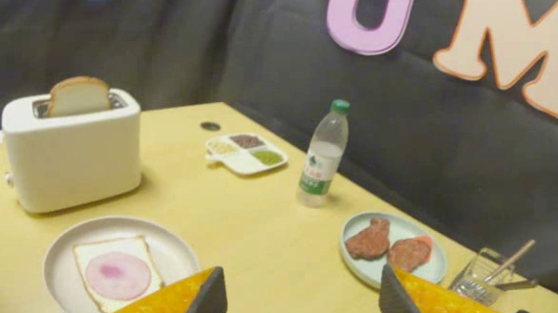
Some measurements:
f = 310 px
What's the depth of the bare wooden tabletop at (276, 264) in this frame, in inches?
17.5
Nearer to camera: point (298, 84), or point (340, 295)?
point (340, 295)
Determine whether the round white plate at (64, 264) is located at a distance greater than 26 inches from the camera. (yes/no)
no
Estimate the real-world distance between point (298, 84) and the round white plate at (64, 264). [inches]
30.8
